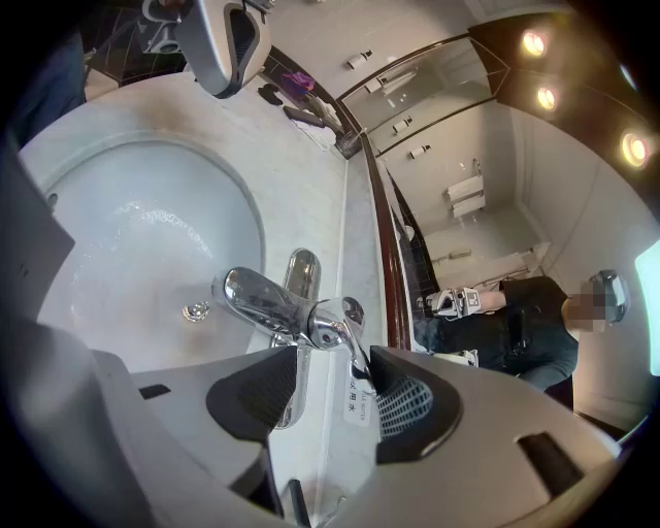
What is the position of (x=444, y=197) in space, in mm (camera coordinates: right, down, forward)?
(1074, -652, 1210)

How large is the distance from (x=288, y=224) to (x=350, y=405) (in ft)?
1.021

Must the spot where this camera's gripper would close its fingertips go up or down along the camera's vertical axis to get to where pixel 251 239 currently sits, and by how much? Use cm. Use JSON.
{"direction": "up", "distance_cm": 9.5}

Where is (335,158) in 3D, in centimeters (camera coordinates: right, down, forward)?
(1.8, -44.7, 56.8)

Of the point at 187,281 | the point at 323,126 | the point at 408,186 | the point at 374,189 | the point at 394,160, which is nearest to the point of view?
the point at 187,281

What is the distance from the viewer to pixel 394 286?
232mm

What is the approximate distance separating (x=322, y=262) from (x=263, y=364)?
0.783 feet

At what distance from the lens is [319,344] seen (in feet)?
0.473

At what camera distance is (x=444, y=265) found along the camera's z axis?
1.411 m

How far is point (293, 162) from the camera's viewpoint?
0.339 metres

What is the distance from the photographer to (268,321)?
4.49 inches

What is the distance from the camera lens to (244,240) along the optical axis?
225 mm

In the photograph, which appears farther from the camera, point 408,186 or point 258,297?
point 408,186

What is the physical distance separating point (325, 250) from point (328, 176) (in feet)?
0.932

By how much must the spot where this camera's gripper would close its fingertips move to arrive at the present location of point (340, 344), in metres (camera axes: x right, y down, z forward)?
(0.016, 0.018, 0.025)

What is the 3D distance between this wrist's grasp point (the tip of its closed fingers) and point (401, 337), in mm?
137

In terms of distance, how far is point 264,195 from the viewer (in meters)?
0.246

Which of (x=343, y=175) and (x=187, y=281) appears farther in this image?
(x=343, y=175)

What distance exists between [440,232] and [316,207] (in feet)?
5.787

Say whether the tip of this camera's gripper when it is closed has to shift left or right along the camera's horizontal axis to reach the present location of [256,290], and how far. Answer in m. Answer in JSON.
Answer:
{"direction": "left", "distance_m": 0.046}

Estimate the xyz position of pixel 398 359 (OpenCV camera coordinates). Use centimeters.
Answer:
(3.7, 5.2, 7.5)

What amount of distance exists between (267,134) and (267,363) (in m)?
0.451

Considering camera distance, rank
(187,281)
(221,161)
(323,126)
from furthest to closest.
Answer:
(323,126), (221,161), (187,281)

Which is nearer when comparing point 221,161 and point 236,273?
point 236,273

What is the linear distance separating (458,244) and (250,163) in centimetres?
186.1

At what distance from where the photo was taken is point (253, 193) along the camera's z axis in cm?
22.9

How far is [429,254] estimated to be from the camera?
5.144 feet
